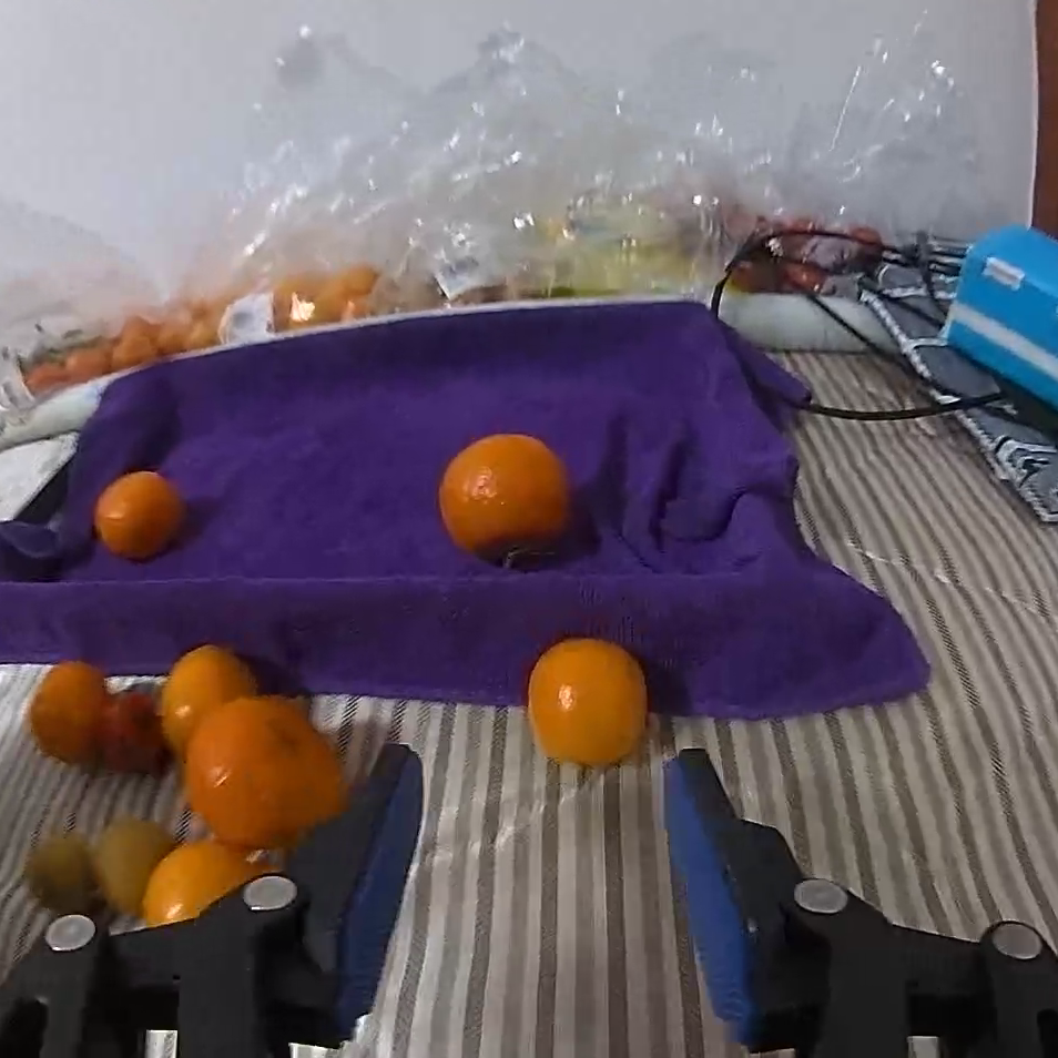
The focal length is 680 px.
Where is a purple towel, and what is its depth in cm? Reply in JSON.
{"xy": [315, 559], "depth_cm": 25.2}
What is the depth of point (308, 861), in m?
0.084
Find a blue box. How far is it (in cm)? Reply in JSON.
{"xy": [1036, 314], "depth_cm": 22.6}
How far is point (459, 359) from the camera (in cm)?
33.9
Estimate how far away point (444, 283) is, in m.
0.383
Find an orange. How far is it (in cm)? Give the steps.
Pixel: (586, 689)
Edges: (587, 639), (587, 764)
Apparent span = 764 - 639 = 125 px
Real span ≈ 3.2 cm
Distance from the camera = focal length · real span / apparent span = 680 · 3.2 / 125 = 17.4 cm
